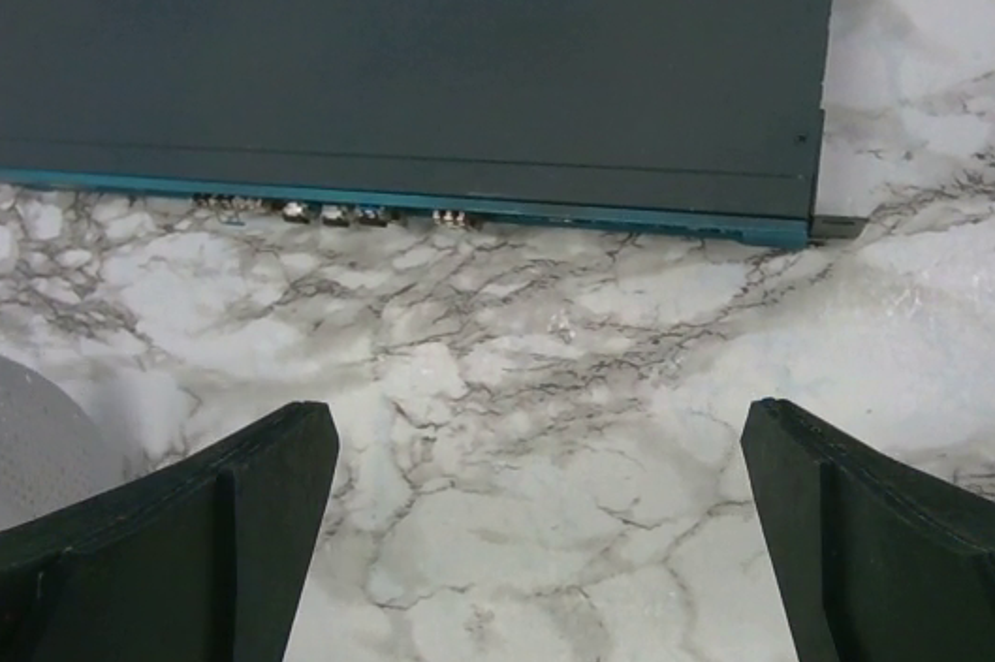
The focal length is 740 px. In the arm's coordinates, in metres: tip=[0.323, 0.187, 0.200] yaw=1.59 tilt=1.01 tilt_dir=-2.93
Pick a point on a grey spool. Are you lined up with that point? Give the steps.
Grey spool: at (38, 456)
Where the gripper would land, going straight down: (679, 409)
Error right in the picture ≈ -0.214 m
Error up in the picture ≈ -0.014 m
Picture right, in the arm's axes = (cos(yaw), sin(yaw)) = (cos(1.59), sin(1.59)) = (-0.019, 1.000)
Picture up, in the arm's axes = (-sin(yaw), cos(yaw)) = (-1.000, -0.019)
Move = error right * picture right + error up * picture up = -0.214 * (-0.019, 1.000) + (-0.014) * (-1.000, -0.019) = (0.018, -0.214) m
Target = tip + move = (0.323, 0.187) + (0.018, -0.214) = (0.341, -0.027) m
Distance to move = sqrt(0.018^2 + (-0.214)^2) = 0.215 m
Lined up (within 0.02 m)? 0.215 >= 0.02, so no
